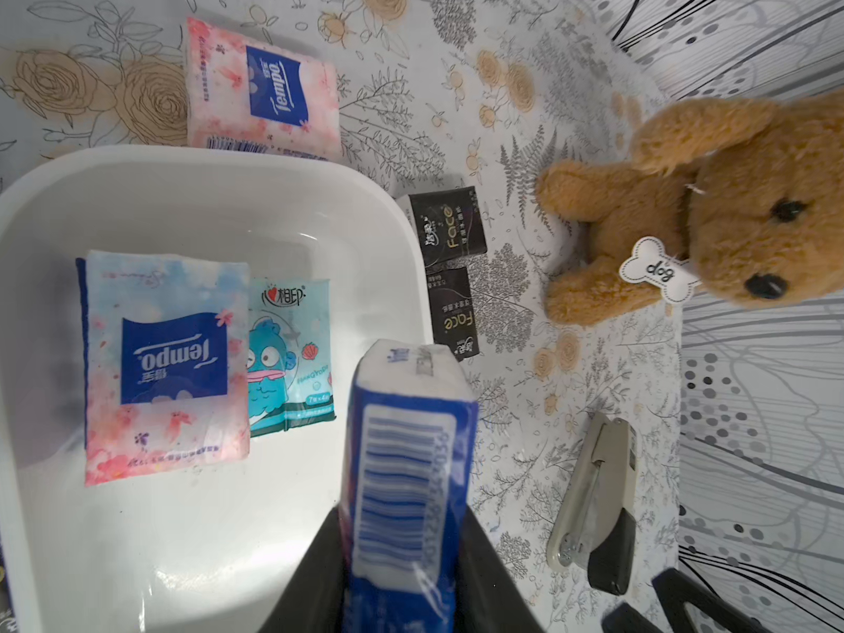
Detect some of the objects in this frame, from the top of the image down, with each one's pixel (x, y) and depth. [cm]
- pink Tempo tissue pack: [245, 94], 17.5 cm
- light blue tissue pack: [289, 379], 18.1 cm
- beige black stapler: [594, 527], 33.0 cm

